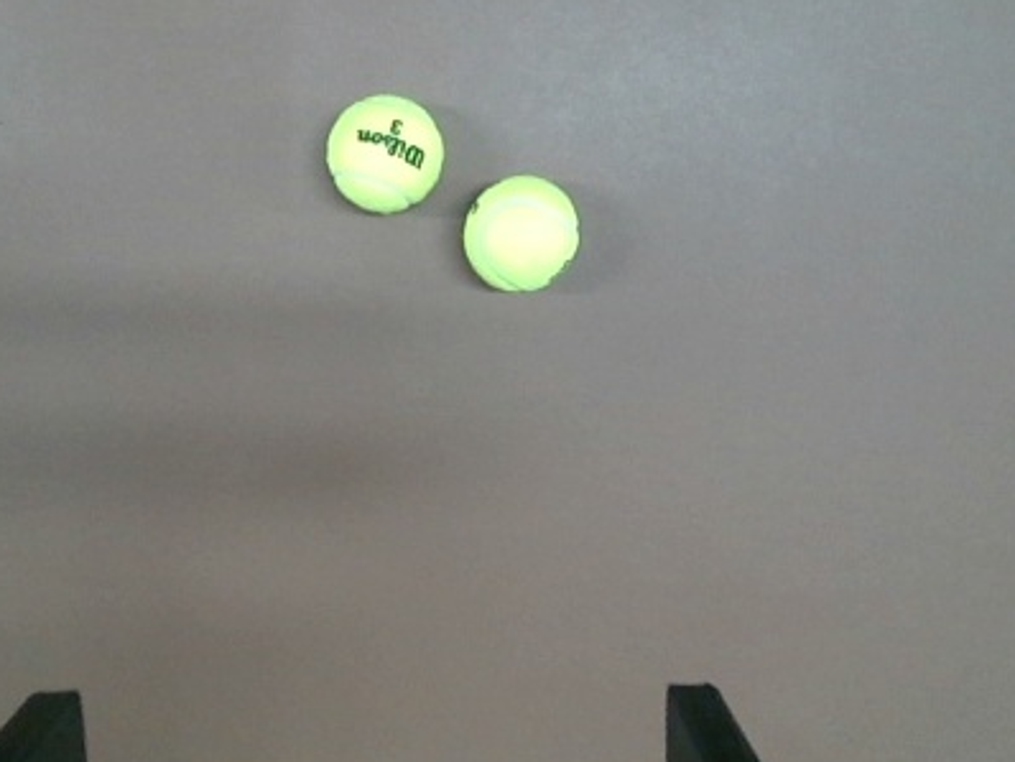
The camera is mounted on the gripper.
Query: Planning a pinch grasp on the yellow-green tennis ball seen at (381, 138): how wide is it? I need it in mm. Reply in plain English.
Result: The yellow-green tennis ball seen at (381, 138) measures 64 millimeters across.
